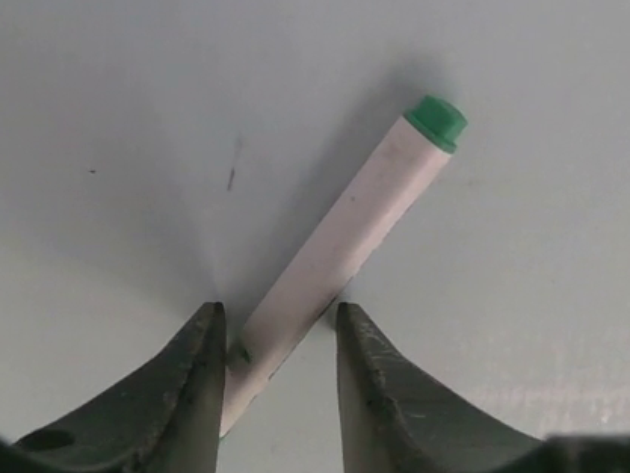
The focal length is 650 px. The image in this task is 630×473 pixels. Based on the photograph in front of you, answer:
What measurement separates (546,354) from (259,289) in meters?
0.071

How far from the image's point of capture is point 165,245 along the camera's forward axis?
5.64 inches

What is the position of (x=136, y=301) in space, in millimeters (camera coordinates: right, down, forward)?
(-41, 15, 149)

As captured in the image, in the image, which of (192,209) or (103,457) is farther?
(192,209)

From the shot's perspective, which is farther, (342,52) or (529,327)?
(529,327)

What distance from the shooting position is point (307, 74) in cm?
12.9

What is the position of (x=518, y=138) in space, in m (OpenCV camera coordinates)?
(0.042, -0.020, 0.136)

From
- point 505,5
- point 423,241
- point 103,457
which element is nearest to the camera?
point 103,457

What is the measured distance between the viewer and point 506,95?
132mm

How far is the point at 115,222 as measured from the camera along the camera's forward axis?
141 mm

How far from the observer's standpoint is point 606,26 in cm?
12.7

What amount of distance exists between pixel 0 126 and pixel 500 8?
0.336 feet

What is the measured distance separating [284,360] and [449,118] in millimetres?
68

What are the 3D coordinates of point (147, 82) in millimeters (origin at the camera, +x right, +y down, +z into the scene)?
(-34, -31, 128)

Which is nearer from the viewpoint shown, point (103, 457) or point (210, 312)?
point (103, 457)

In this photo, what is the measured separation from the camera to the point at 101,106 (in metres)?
0.130

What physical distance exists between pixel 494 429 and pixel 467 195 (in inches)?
2.84

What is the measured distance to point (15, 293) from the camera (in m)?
0.147

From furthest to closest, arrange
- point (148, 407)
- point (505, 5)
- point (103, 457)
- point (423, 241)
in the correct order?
point (423, 241)
point (505, 5)
point (148, 407)
point (103, 457)

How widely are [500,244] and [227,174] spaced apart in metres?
0.062

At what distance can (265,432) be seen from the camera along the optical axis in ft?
0.546

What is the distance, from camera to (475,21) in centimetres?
12.6

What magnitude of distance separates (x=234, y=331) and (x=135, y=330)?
0.078 ft
